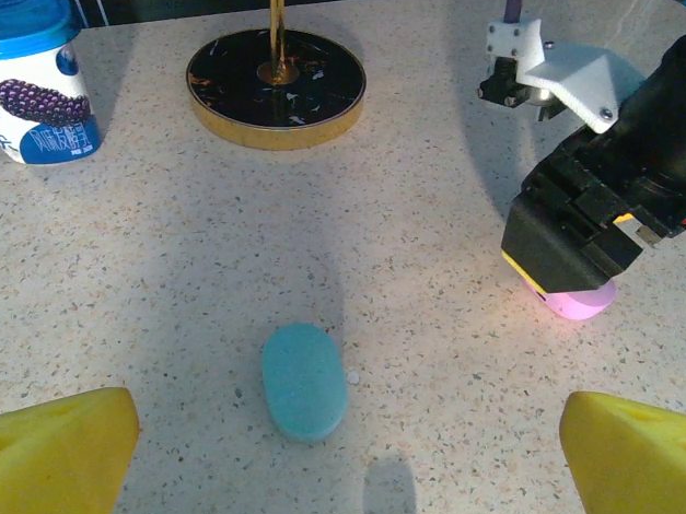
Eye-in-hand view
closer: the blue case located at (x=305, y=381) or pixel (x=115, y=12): The blue case located at (x=305, y=381)
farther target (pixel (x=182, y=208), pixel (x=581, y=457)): Pixel (x=182, y=208)
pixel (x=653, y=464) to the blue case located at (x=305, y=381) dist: 164 mm
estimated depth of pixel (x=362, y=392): 238 mm
